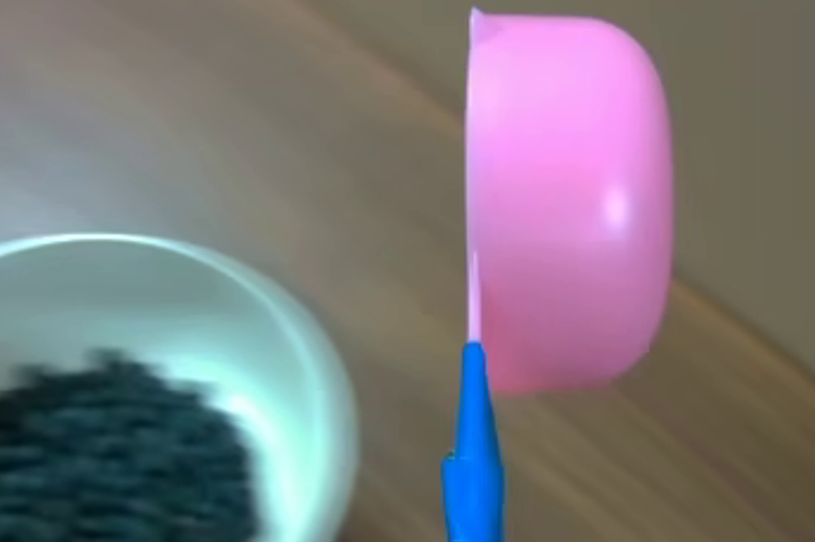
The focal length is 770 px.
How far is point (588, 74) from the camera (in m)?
0.131
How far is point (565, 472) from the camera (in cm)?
40.1
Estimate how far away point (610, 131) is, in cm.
12.7
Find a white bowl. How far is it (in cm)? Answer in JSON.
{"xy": [41, 299], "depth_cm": 29.9}
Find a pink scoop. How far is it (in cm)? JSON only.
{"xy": [569, 126], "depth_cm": 12.7}
